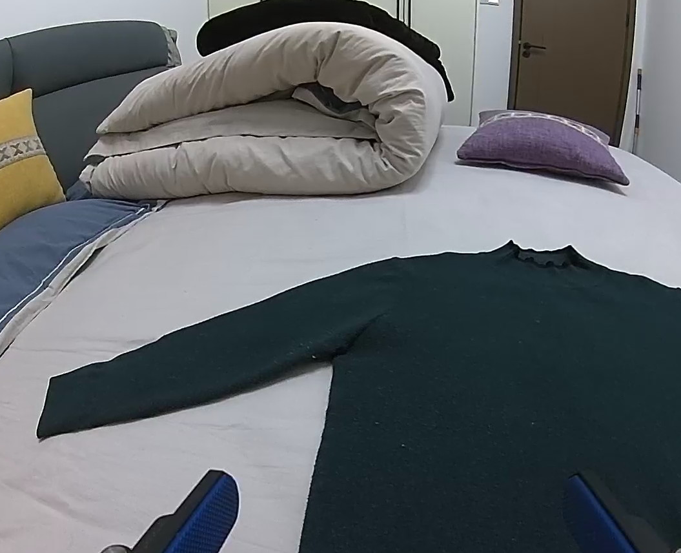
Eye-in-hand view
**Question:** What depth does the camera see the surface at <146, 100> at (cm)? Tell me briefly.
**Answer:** The depth of the surface at <146, 100> is 77.2 cm.

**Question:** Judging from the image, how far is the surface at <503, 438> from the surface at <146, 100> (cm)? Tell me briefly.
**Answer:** Straight-line distance, the surface at <503, 438> to the surface at <146, 100>: 93.8 cm.

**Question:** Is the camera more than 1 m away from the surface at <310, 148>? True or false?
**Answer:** False.

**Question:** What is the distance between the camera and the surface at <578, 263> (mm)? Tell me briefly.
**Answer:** The estimated depth of the surface at <578, 263> from the camera is 445 mm.

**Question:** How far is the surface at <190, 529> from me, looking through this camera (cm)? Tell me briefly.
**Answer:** From the lens, the surface at <190, 529> is about 7.8 cm away.

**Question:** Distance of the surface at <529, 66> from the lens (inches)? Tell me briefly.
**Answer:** Relative to the camera, the surface at <529, 66> sits at a depth of 82.3 in.

